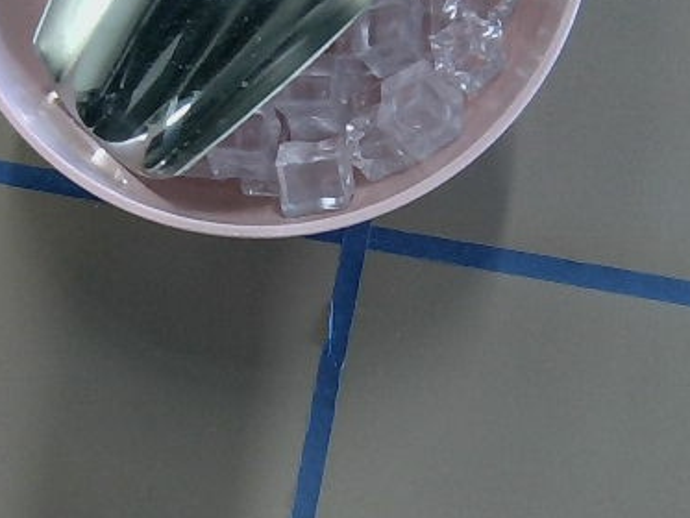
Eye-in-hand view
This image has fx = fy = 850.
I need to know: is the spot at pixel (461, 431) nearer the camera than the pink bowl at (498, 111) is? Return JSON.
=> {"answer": false}
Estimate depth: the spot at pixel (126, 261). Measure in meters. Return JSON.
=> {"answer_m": 0.357}
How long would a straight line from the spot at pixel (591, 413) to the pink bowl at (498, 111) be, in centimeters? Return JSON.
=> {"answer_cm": 14.3}
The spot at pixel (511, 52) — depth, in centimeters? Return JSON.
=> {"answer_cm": 30.5}
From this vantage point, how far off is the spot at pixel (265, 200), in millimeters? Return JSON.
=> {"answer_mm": 316}
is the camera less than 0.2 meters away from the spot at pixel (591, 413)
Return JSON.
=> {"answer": false}
